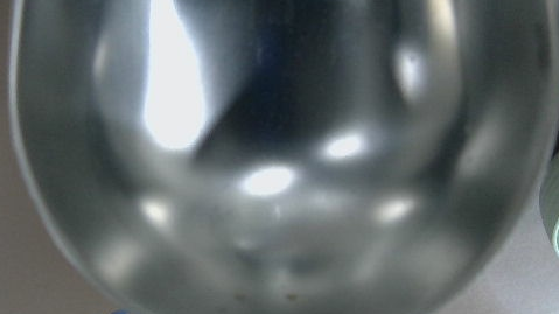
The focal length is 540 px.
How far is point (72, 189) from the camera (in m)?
0.118
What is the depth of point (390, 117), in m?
0.127
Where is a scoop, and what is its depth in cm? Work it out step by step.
Pixel: (286, 102)
Opposite edges: (26, 177), (537, 177)
Size in pixels = 537 - 26 = 511 px
Real size: about 12.4 cm
Distance from the camera = focal length * real size / size in pixels = 540 * 12.4 / 511 = 13.1 cm
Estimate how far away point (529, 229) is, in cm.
44.7
